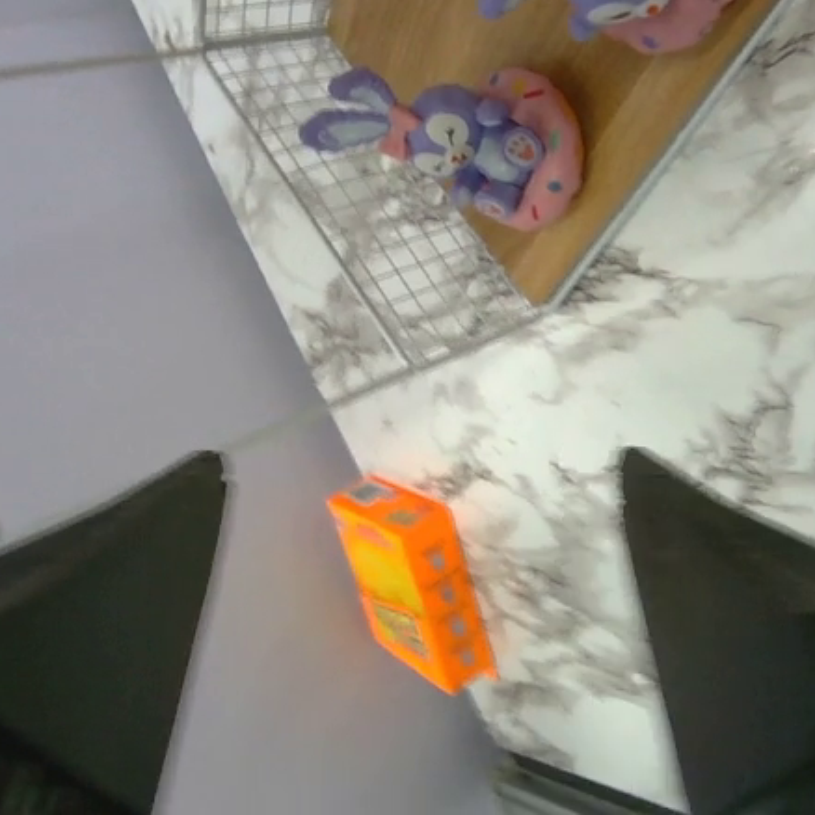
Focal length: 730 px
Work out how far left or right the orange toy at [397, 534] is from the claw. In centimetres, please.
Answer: Around 2.7 cm to the left.
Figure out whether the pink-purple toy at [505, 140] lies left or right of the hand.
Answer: The pink-purple toy at [505, 140]? right.
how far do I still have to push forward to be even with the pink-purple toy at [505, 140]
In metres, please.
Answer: Approximately 0.153 m.
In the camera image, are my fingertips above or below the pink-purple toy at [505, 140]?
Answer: In the camera image, the fingertips are below the pink-purple toy at [505, 140].
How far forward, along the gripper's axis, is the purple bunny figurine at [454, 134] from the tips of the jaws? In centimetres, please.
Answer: Approximately 15.9 cm.
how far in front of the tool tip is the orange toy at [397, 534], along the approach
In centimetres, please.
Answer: 14.8 cm.
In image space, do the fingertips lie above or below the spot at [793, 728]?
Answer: In the picture, the fingertips are above the spot at [793, 728].
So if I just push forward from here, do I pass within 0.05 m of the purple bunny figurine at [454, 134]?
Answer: Yes.
